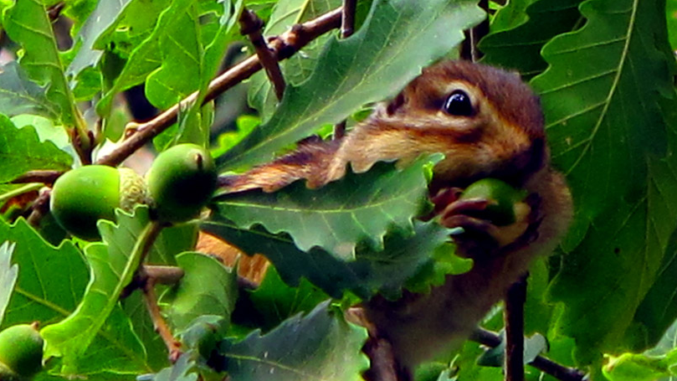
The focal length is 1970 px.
### Before I do anything, I need to know how wide the green acorn at (94, 197) is. No need to be exact.
15 mm

### What is the longest dimension of the acorn cluster at (129, 190)? No need to be exact.
34 mm

### what is distance of the serrated green leaf at (618, 142) to the camera
No need to be exact.
492 mm

